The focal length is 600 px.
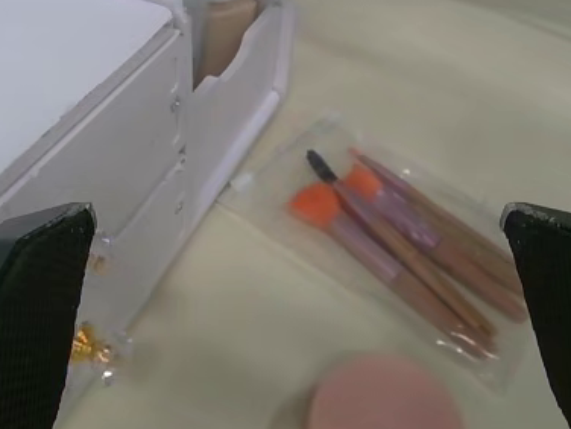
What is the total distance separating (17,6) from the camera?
0.545 feet

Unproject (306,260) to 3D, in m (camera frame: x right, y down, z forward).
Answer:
(0.009, 0.020, 0.266)

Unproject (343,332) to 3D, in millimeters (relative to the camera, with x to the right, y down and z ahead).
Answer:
(23, 47, 244)

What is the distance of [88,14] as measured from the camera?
0.553ft

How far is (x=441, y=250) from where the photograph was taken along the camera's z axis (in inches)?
10.77

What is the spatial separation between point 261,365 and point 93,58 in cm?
13.0

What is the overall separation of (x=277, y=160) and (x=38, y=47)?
16.6cm

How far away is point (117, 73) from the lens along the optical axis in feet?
0.511

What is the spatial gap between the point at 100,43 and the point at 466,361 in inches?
7.05

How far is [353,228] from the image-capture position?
0.904 ft

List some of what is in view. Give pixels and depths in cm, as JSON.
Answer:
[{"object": "beige bottle", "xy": [219, 19], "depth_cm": 26.6}]

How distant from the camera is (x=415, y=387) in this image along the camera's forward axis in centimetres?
22.1

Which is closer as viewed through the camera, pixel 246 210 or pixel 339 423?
pixel 339 423

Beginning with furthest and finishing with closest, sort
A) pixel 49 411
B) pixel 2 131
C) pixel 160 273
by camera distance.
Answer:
pixel 160 273 → pixel 2 131 → pixel 49 411

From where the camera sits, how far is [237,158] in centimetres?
29.3

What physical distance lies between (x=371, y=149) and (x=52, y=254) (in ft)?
0.832

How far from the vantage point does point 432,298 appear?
10.06 inches

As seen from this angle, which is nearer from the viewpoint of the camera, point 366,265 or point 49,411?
point 49,411
